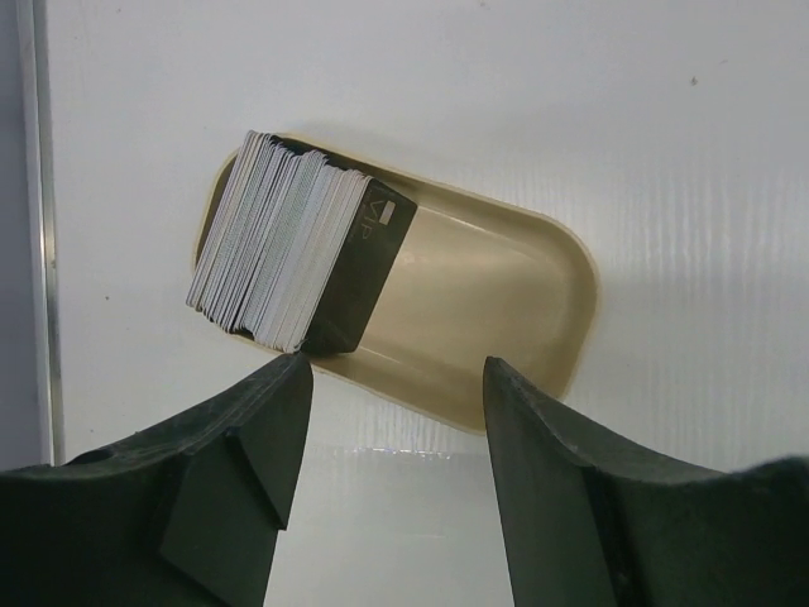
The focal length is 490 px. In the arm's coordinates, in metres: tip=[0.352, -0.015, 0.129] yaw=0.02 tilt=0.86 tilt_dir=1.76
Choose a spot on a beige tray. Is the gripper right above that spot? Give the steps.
Beige tray: at (493, 291)
Spot straight below the gripper: (444, 326)
Error right in the picture ≈ 0.024 m
Error up in the picture ≈ 0.019 m
Picture right, in the arm's axes = (cos(yaw), sin(yaw)) = (cos(0.02), sin(0.02)) = (1.000, 0.020)
Picture up, in the arm's axes = (-sin(yaw), cos(yaw)) = (-0.020, 1.000)
Move = error right × picture right + error up × picture up = 0.024 × (1.000, 0.020) + 0.019 × (-0.020, 1.000) = (0.024, 0.019) m
Target = tip + move = (0.352, -0.015) + (0.024, 0.019) = (0.376, 0.004) m
Length of the move = √(0.024² + 0.019²) = 0.031 m
Lined up (within 0.02 m)? 0.031 ≥ 0.02, so no
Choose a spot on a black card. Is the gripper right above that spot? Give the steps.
Black card: at (367, 266)
Spot straight below the gripper: (444, 326)
Error right in the picture ≈ -0.032 m
Error up in the picture ≈ 0.031 m
Picture right, in the arm's axes = (cos(yaw), sin(yaw)) = (cos(0.02), sin(0.02)) = (1.000, 0.020)
Picture up, in the arm's axes = (-sin(yaw), cos(yaw)) = (-0.020, 1.000)
Move = error right × picture right + error up × picture up = -0.032 × (1.000, 0.020) + 0.031 × (-0.020, 1.000) = (-0.033, 0.030) m
Target = tip + move = (0.352, -0.015) + (-0.033, 0.030) = (0.319, 0.015) m
Length of the move = √((-0.033)² + 0.030²) = 0.045 m
Lined up (within 0.02 m)? 0.045 ≥ 0.02, so no
